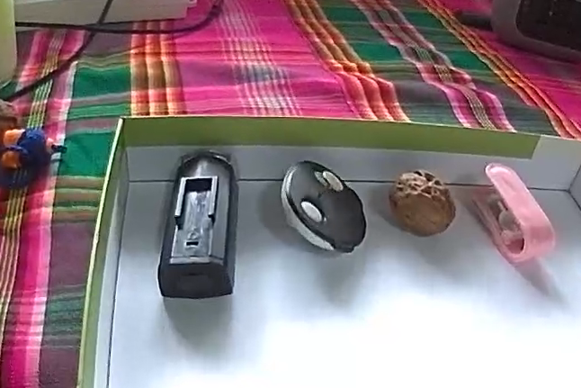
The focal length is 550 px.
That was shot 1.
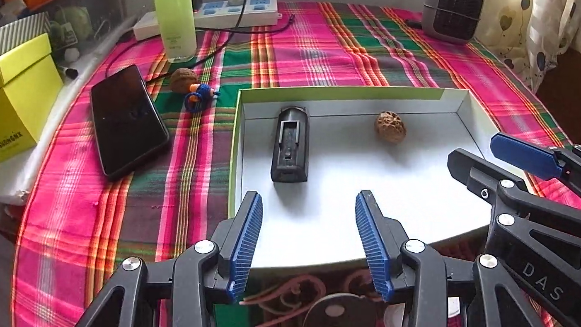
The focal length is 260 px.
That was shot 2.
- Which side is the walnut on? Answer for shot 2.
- right
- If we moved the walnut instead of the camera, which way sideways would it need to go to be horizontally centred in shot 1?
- left
